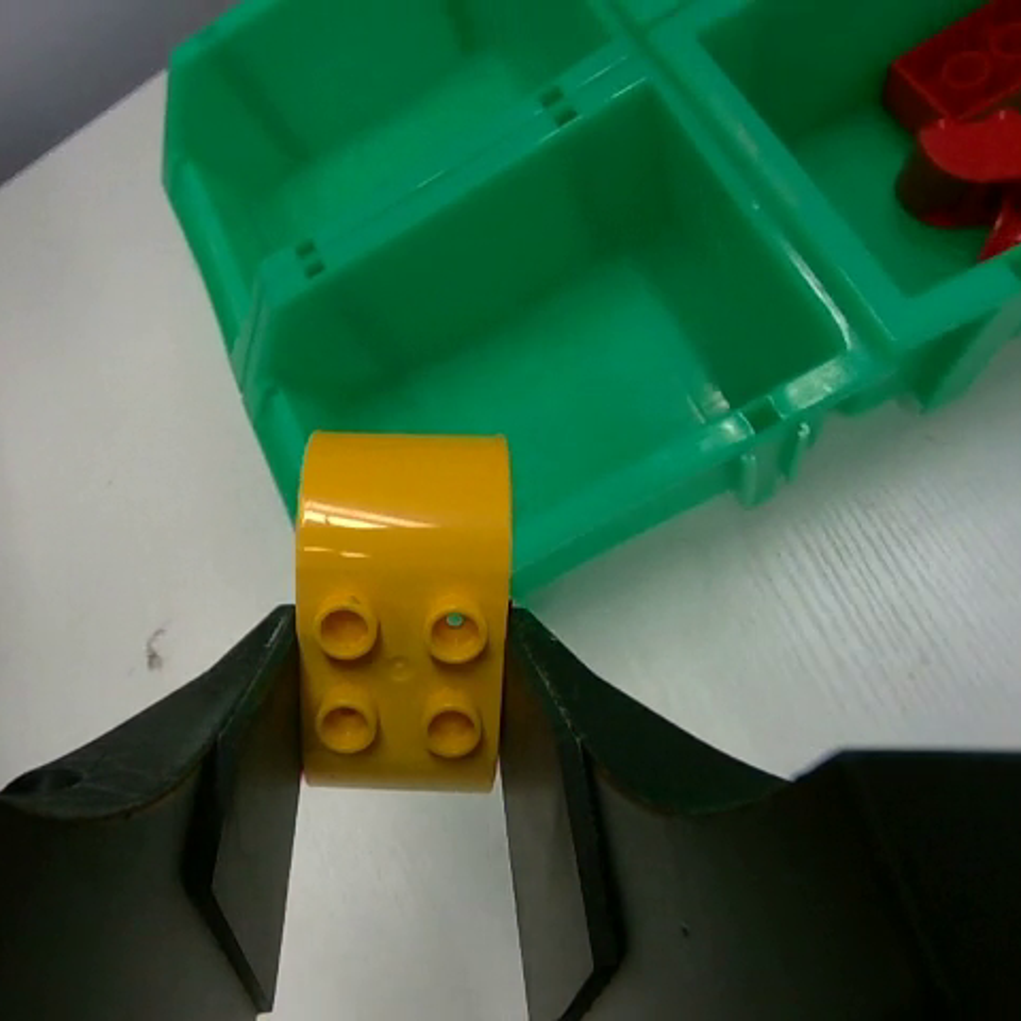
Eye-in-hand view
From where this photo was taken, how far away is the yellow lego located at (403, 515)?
12.3 cm
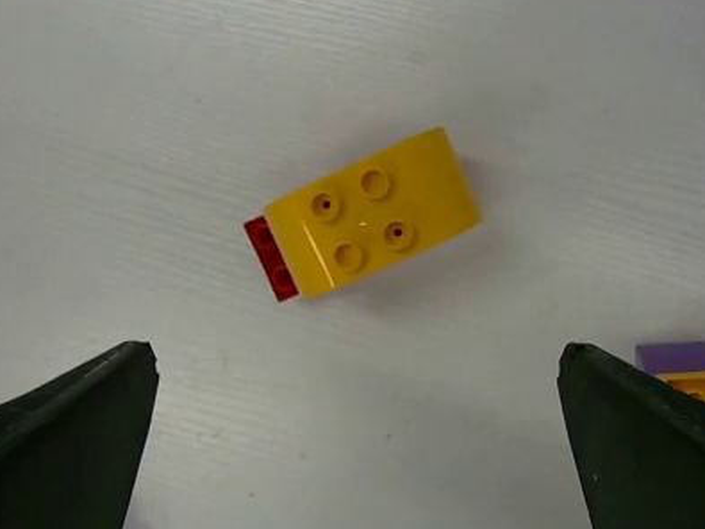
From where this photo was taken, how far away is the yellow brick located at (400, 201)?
20.1 cm
